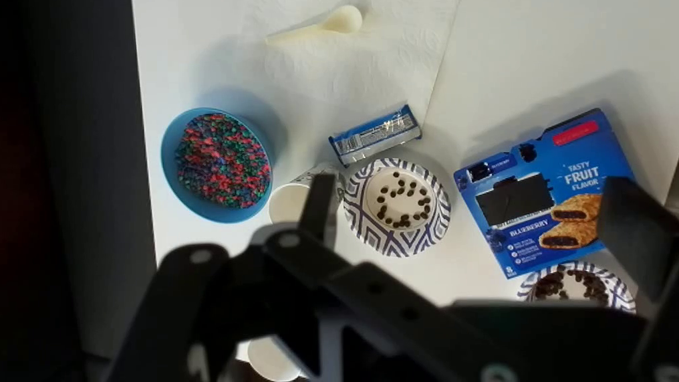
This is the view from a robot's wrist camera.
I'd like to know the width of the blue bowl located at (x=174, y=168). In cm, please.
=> 16.3 cm, roughly.
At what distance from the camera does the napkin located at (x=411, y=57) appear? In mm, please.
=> About 638 mm from the camera.
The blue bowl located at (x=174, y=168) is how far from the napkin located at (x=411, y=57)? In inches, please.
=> Just about 15.5 in.
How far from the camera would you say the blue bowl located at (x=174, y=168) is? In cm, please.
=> It's about 73.9 cm away.
